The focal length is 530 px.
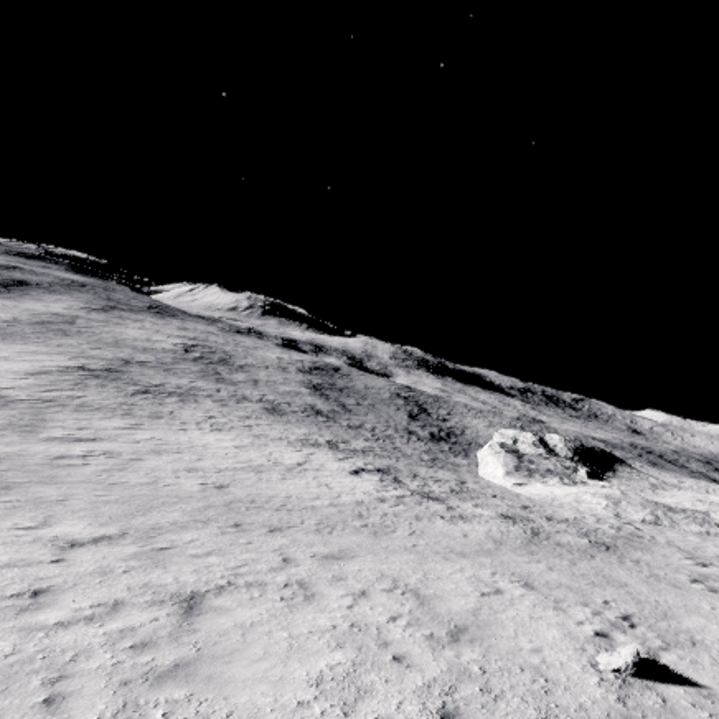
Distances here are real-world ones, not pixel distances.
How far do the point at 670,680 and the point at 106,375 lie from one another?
51.4 m

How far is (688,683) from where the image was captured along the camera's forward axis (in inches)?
303

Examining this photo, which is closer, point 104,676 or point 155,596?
point 104,676

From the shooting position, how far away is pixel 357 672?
6.74 meters

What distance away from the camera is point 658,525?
31.3 meters

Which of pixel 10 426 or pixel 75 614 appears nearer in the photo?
pixel 75 614

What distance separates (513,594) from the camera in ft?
35.4

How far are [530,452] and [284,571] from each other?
4161 cm

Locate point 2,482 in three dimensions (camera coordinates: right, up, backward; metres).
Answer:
(-9.23, -3.20, -13.63)

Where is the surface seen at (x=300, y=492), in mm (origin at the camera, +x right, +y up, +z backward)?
(-2097, -4753, -18894)

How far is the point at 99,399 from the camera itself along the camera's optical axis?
126ft

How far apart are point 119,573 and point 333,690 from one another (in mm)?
4553

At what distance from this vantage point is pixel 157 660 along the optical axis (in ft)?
20.8

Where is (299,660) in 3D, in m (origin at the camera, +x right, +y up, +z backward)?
(-0.77, -3.85, -6.82)

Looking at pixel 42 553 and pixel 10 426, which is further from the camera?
pixel 10 426

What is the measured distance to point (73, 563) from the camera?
29.5 feet

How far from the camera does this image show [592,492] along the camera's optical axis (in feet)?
115

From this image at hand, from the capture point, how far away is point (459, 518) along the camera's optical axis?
61.8 ft

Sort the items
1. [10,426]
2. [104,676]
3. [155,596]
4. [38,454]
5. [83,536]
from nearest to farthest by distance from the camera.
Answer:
[104,676]
[155,596]
[83,536]
[38,454]
[10,426]

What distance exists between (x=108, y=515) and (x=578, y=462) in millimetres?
45276

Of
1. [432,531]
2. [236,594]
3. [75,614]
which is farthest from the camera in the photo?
[432,531]

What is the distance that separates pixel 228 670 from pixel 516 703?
3500mm

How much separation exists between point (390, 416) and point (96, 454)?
5170cm
